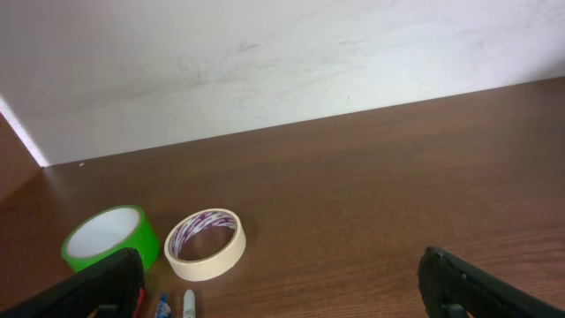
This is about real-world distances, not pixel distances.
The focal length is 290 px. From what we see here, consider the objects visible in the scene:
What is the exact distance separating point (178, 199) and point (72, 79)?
1.166ft

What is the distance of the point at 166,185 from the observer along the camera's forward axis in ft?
1.613

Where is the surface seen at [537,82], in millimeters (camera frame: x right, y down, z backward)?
(525, -160, -588)

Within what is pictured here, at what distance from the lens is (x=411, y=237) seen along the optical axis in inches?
12.09

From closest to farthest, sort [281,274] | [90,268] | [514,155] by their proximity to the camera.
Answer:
[90,268] → [281,274] → [514,155]

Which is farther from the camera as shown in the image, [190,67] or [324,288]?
[190,67]

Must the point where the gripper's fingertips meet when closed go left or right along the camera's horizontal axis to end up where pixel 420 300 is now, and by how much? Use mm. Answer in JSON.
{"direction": "right", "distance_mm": 120}

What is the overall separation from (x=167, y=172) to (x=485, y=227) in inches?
19.23

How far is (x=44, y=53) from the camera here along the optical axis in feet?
1.759

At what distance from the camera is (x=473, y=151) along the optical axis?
0.421 m

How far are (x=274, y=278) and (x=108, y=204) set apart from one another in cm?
33.7

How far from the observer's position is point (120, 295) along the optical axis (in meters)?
0.083

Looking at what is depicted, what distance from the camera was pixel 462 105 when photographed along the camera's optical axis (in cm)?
55.6

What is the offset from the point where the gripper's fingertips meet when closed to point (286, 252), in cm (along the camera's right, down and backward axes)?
(0.4, 6.9, -22.4)

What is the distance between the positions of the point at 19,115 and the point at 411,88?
824 mm

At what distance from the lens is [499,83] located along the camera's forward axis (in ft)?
1.957

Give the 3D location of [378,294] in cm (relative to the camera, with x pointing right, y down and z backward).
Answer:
(8.5, 12.2, -25.8)

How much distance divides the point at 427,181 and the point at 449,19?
0.349m

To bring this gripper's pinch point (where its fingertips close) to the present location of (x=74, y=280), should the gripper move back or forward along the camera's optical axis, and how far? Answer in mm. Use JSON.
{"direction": "back", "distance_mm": 26}

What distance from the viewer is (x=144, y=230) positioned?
32.4 cm

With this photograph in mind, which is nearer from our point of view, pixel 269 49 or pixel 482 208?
pixel 482 208

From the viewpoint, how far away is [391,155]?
45.0 cm

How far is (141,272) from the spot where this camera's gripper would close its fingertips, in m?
0.047

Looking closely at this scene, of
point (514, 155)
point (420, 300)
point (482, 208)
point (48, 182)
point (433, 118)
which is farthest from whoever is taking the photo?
point (48, 182)

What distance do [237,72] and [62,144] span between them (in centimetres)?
43.0

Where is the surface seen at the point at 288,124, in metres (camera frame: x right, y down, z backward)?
(0.009, -0.076, -0.622)

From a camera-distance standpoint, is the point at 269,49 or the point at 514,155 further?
the point at 269,49
